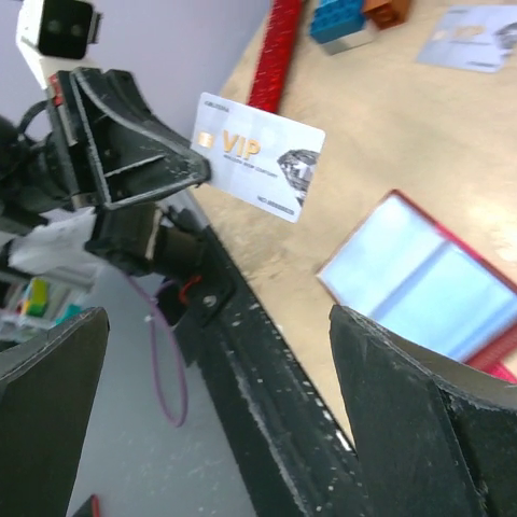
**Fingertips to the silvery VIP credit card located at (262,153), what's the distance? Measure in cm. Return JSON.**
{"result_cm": 12.9}

